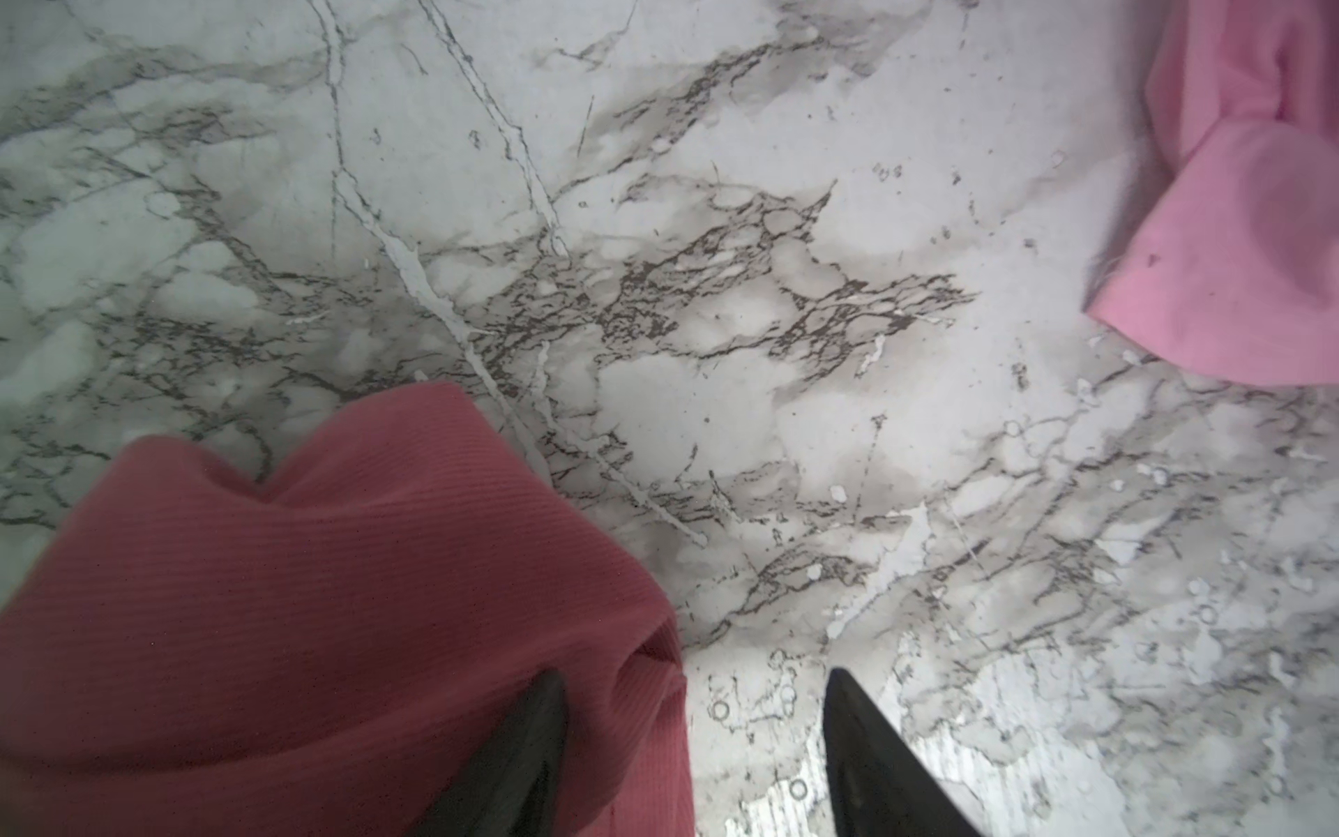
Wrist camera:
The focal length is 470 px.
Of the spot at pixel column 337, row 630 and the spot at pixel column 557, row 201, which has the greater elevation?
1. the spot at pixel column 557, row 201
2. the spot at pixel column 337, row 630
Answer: 2
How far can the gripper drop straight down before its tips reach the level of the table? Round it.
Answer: 2 inches
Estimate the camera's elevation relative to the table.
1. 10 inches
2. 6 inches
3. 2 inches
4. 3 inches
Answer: 2
